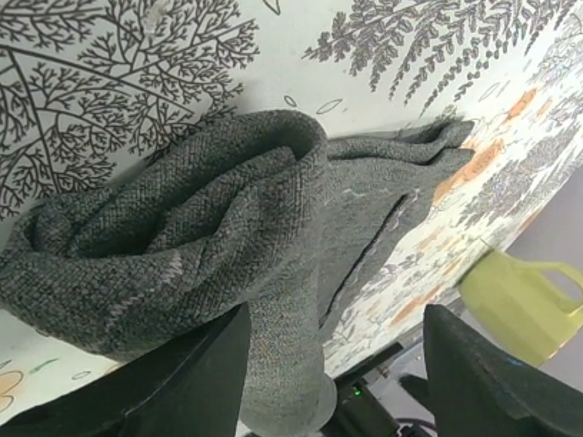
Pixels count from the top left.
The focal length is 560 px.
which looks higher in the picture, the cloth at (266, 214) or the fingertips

The cloth at (266, 214)

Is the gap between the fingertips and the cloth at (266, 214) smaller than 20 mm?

No

